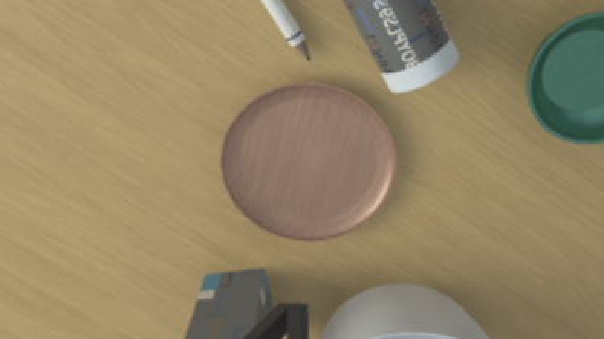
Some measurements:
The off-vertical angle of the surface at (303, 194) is 90°.
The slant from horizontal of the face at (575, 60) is 0°.
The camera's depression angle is 64°.
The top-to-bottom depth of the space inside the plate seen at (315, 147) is 0.9 cm.
